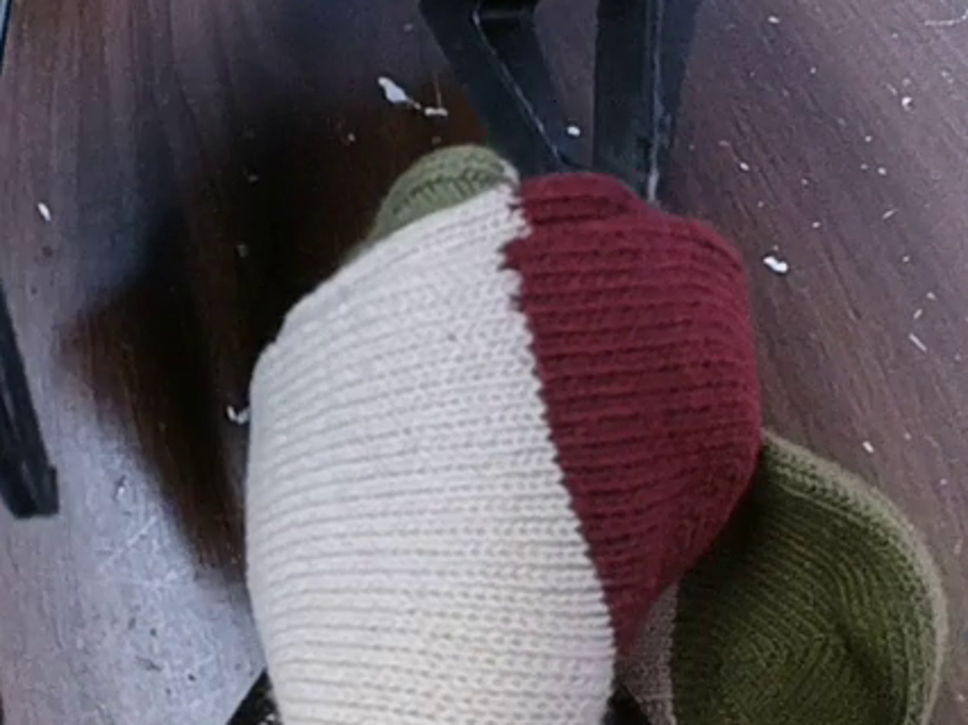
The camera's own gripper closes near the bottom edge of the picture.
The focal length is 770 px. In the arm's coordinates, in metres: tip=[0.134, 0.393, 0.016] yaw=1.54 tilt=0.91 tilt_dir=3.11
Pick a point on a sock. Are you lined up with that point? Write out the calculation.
Sock: at (507, 423)
Going straight down, the gripper lands at: (436, 690)
Offset right in the picture ≈ 0.006 m
Offset up in the picture ≈ 0.024 m
Picture right, in the arm's axes = (cos(yaw), sin(yaw)) = (cos(1.54), sin(1.54)) = (0.031, 1.000)
Picture up, in the arm's axes = (-sin(yaw), cos(yaw)) = (-1.000, 0.031)
Move = offset right · picture right + offset up · picture up = 0.006 · (0.031, 1.000) + 0.024 · (-1.000, 0.031) = (-0.024, 0.007) m
Goal = tip + move = (0.134, 0.393) + (-0.024, 0.007) = (0.110, 0.400) m
Distance to move = √((-0.024)² + 0.007²) = 0.025 m
Lined up (within 0.02 m)? 0.025 ≥ 0.02, so no
